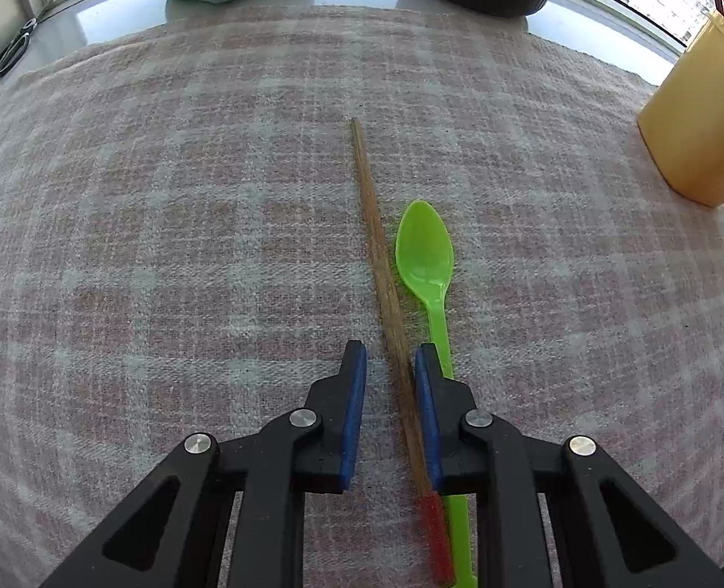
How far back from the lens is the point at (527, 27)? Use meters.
0.226 m
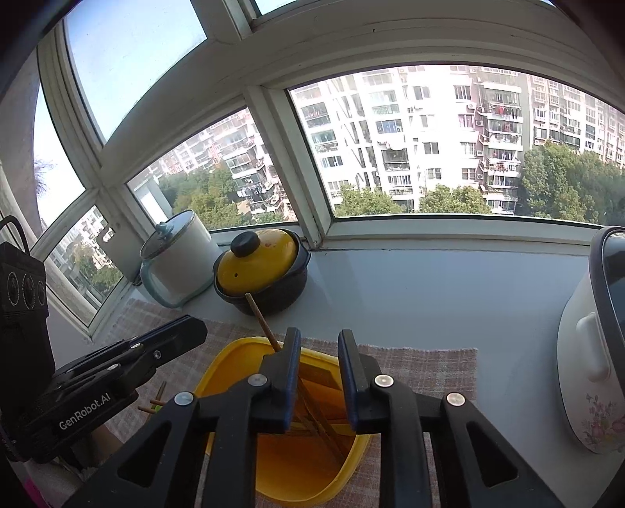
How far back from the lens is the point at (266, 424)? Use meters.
0.064 m
